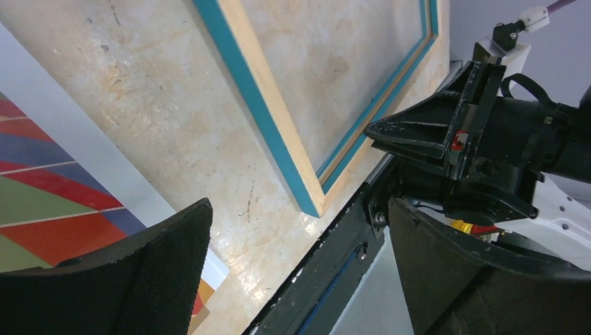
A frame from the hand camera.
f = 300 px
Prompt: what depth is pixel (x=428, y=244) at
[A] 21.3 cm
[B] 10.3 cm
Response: B

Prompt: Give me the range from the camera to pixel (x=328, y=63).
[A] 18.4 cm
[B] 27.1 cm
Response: B

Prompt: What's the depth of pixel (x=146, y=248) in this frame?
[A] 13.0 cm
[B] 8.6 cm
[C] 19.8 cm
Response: B

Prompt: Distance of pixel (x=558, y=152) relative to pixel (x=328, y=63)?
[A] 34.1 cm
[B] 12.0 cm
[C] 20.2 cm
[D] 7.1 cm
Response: C

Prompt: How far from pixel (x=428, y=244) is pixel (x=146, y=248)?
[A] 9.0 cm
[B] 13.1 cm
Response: A

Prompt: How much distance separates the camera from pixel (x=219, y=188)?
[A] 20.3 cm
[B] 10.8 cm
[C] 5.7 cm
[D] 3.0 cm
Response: A

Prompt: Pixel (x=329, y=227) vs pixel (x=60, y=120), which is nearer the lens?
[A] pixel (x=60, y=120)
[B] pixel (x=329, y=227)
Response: A

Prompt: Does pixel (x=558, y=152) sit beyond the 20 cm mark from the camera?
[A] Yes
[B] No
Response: A

